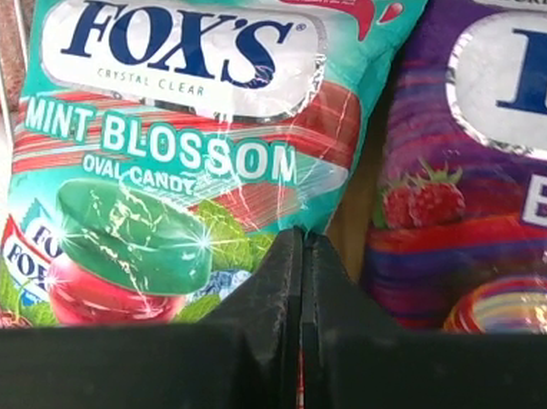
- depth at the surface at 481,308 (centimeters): 12
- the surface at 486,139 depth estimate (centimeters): 12
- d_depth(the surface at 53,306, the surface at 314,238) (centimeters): 4
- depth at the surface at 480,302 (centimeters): 12
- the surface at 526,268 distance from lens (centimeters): 12
